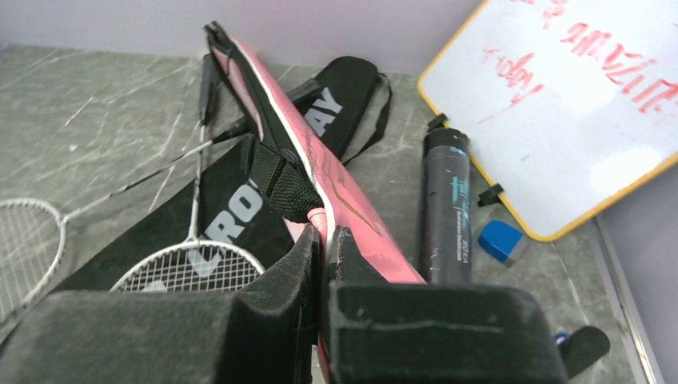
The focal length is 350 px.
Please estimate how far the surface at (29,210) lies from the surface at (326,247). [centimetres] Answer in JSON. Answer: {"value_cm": 56.8}
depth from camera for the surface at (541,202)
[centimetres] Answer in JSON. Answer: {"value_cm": 42.3}
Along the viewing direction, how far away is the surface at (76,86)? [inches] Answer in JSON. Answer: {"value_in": 25.6}
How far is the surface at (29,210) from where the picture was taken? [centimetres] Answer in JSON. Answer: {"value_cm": 48.0}
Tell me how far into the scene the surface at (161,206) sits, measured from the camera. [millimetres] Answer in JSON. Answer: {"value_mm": 479}
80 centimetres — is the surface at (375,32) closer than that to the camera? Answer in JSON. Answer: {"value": true}
